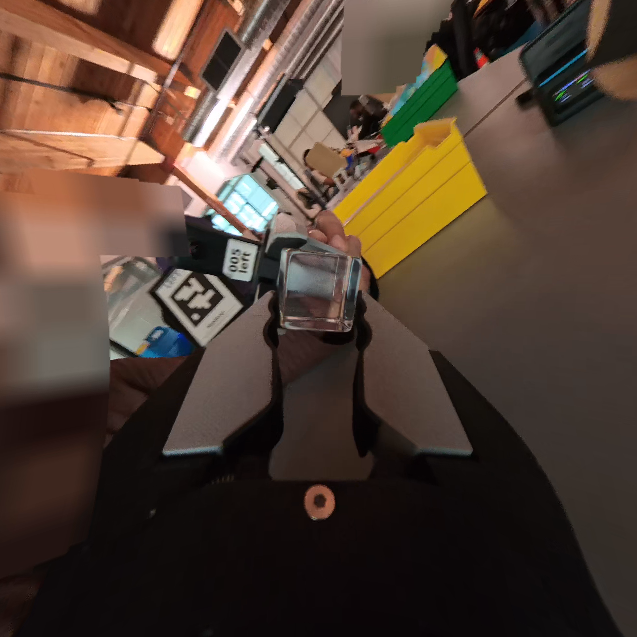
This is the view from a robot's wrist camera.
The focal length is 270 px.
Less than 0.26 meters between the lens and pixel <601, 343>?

yes

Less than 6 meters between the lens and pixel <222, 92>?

yes

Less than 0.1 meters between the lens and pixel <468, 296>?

no

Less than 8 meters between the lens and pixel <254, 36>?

yes

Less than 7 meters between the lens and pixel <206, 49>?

yes

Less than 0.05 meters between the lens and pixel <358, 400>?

no

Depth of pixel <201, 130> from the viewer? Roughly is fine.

I'd say 4.1 meters.

